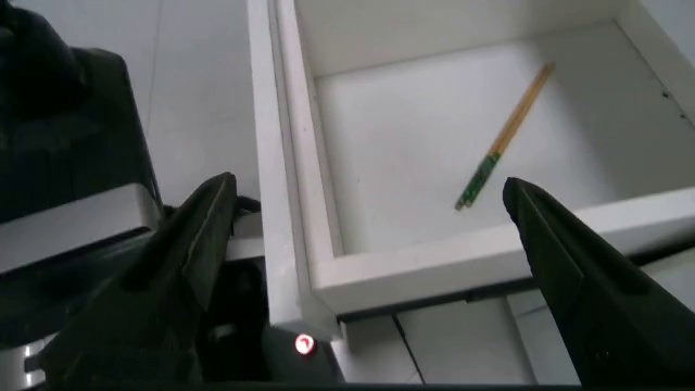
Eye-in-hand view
> Please report the distance between the lens and the surface at x=443, y=197.
Roughly 40.4 centimeters from the viewpoint.
> Depth to the surface at x=236, y=287, please.
Maybe 55.5 centimeters.
> I need to know: is the surface at x=490, y=114 over 70 centimeters from the camera? (Y/N)
N
> What is the depth separation between the surface at x=685, y=71 and the surface at x=150, y=79, the farther of the two?
Just about 72.6 centimeters.
> Roughly how far is the surface at x=490, y=114 from the surface at x=356, y=46 in the actual scene?
They're about 18.8 centimeters apart.
